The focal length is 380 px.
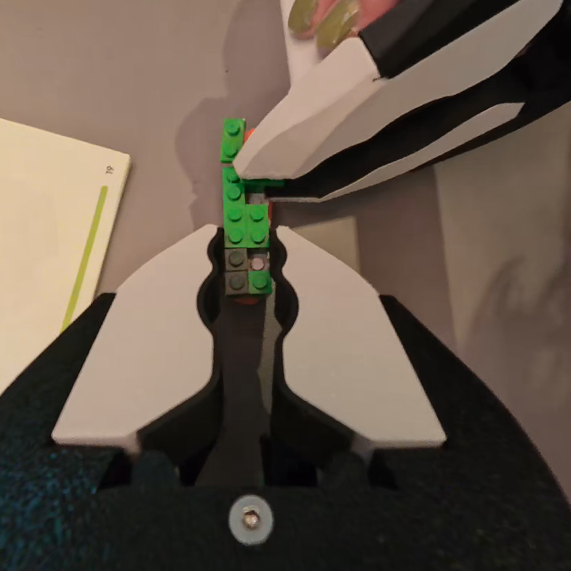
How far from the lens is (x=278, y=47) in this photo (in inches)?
6.84

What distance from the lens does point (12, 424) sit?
6.2 centimetres

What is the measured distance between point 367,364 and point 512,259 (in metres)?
0.169

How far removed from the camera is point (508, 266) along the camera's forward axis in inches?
8.30

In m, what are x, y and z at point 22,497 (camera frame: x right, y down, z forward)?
(-0.039, 0.031, 0.054)

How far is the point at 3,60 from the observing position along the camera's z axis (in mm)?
126

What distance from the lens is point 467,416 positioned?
0.073 meters

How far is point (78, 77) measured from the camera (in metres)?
0.136

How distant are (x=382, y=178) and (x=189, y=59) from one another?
99 millimetres

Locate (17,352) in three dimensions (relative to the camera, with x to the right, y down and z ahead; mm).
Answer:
(-89, 22, 118)

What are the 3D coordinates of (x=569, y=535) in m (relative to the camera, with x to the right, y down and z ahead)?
(0.038, 0.034, 0.059)

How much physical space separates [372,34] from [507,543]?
101mm

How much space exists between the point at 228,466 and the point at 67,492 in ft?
0.310

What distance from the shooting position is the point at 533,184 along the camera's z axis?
227 mm

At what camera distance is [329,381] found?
0.249ft

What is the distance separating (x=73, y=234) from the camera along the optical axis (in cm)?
12.8
